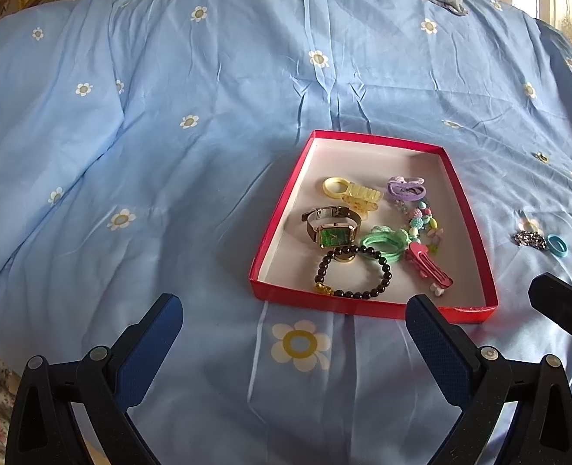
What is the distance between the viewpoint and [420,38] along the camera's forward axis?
0.47 meters

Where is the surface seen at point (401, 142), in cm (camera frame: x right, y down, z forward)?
(17.8, -13.8, 36.9)

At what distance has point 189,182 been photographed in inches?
15.52

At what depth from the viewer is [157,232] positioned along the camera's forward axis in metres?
0.33

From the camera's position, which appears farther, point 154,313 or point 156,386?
point 156,386

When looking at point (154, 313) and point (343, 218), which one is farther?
point (343, 218)

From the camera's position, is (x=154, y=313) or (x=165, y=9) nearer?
(x=154, y=313)

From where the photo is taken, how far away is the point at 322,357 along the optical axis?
0.602ft

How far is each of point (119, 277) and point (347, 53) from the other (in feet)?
2.04

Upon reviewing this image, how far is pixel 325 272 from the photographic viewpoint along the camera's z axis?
23.4 cm

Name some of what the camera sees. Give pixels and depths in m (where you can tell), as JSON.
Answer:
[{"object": "pink clip", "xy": [429, 268], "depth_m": 0.218}, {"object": "black bead bracelet", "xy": [352, 271]}, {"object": "silver chain", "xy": [529, 239]}, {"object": "blue hair ring", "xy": [557, 245]}, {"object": "red tray", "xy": [475, 238], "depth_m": 0.225}, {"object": "green-faced watch", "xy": [334, 233], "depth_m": 0.248}]

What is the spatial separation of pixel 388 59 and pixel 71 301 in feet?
2.48

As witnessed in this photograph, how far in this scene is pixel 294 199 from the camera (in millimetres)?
316

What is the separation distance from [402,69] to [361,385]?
24.99 inches

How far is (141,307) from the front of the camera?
0.25m

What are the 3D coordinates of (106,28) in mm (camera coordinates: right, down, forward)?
(-546, -597, 482)

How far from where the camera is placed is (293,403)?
0.533ft

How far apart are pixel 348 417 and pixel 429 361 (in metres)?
0.10
